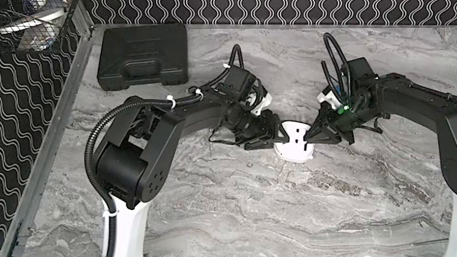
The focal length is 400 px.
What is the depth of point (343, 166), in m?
0.944
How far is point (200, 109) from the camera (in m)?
0.664
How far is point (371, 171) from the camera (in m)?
0.943
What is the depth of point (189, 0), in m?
1.206
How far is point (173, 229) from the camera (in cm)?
85.6
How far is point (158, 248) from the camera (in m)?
0.834
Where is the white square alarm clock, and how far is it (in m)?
(297, 149), 0.939 m
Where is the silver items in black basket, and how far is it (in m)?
(43, 7), 0.871 m
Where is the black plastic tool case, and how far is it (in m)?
(141, 53), 1.094 m
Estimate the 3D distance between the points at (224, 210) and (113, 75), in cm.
45.2
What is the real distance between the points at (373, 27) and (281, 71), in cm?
35.6
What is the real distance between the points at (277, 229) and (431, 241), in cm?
32.4
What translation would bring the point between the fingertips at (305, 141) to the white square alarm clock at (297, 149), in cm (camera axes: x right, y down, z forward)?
-2.0, 1.6, -1.0
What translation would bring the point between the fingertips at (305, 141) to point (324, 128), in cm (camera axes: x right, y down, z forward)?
3.1, -4.5, -8.7
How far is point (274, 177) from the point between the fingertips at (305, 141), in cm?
11.0
